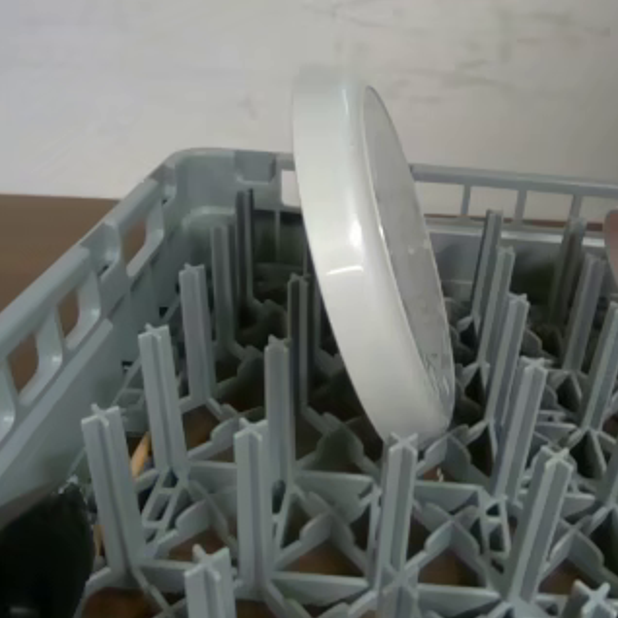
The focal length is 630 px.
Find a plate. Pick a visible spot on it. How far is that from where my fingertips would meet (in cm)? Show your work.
Where the fingertips would meet: at (385, 514), depth ≈ 9.5 cm
Plate: at (376, 267), depth ≈ 22.1 cm
Ahead = object depth − fingertip depth = 22.1 − 9.5 = 12.6 cm
Right of the fingertips ≈ -0.4 cm
Down from the fingertips ≈ -4.0 cm
Total distance = √(ahead² + right² + down²) = √(12.6² + (-0.4)² + (-4.0)²) = 13.2 cm
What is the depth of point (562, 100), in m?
0.582
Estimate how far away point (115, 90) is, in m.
0.559
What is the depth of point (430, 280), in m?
0.333
